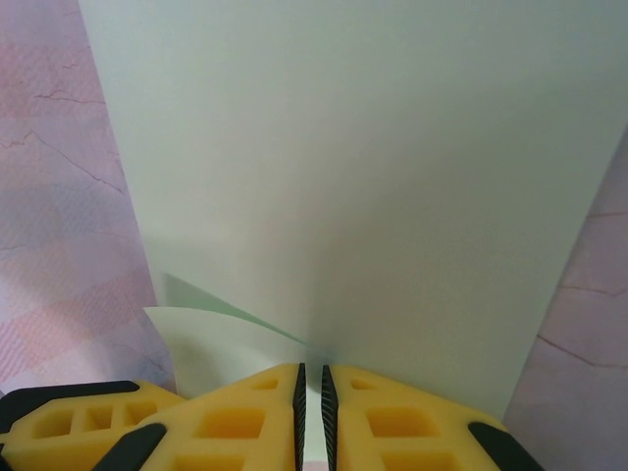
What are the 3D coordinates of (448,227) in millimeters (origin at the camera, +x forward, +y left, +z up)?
(64, -23, 2)

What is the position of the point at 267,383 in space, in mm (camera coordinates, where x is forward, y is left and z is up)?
(79, 9, -30)

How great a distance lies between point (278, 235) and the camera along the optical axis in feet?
0.285

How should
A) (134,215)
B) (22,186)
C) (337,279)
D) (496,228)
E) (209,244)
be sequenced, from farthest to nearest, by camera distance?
(22,186)
(134,215)
(209,244)
(337,279)
(496,228)

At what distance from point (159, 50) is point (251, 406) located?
8.1 centimetres

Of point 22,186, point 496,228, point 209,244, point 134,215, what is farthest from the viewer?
point 22,186

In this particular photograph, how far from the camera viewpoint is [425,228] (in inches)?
2.62

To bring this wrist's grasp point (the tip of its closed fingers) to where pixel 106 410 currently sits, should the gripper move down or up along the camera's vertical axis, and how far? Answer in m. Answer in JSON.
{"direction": "down", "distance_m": 0.021}

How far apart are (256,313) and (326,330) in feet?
0.070

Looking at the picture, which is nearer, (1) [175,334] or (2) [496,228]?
(2) [496,228]

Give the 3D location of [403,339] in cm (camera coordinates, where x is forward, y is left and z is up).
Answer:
(7.6, -1.9, -2.0)

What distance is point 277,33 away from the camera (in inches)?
2.80

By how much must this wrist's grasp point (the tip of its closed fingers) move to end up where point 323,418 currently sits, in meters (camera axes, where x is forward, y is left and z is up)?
(0.003, -0.002, -0.010)

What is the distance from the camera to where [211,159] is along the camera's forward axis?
9.1 cm

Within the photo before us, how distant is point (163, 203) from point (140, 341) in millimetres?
68

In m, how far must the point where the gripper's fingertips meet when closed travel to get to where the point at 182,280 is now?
0.051

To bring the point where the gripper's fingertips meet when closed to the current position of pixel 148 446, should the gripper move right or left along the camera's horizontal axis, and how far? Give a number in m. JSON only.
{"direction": "left", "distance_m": 0.025}

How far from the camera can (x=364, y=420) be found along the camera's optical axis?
0.064 meters

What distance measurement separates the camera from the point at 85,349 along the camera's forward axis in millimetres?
187

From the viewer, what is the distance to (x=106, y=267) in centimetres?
14.6

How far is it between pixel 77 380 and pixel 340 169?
0.698ft

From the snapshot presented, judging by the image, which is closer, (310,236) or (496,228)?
(496,228)

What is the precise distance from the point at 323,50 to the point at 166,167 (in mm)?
55

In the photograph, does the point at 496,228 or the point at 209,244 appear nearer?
the point at 496,228

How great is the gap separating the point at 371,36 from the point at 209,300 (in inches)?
3.18

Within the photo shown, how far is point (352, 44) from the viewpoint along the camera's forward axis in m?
0.064

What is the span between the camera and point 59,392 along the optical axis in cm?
12.5
